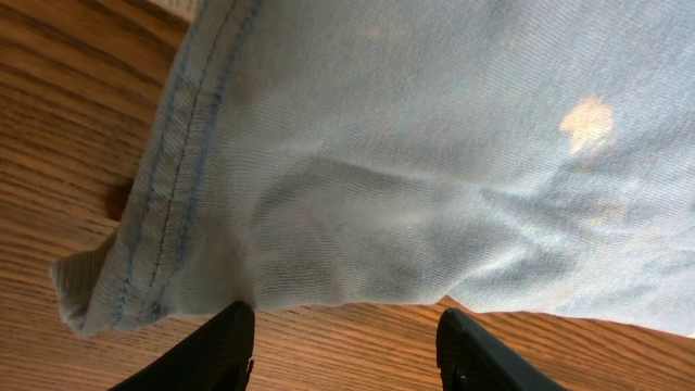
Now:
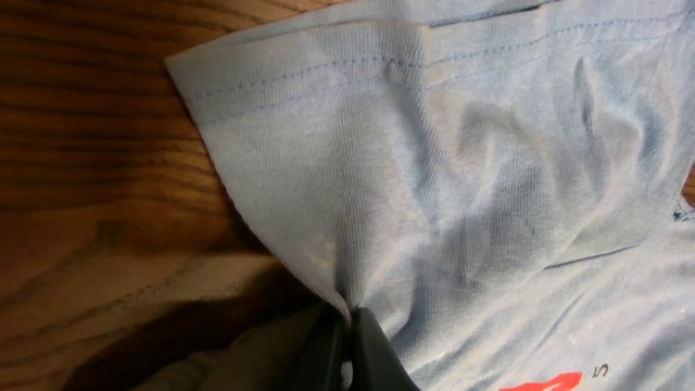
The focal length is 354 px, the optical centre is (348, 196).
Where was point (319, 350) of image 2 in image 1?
on the gripper
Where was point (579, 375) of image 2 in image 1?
out of view
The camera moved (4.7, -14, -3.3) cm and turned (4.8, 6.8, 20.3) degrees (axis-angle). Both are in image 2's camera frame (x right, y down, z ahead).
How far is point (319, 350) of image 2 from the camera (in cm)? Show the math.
Same point in image 1: it moves with the camera, so can't triangulate
Depth ≈ 6.7 cm
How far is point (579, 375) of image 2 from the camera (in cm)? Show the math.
Same point in image 1: out of view, so can't triangulate
Depth ≈ 19.3 cm
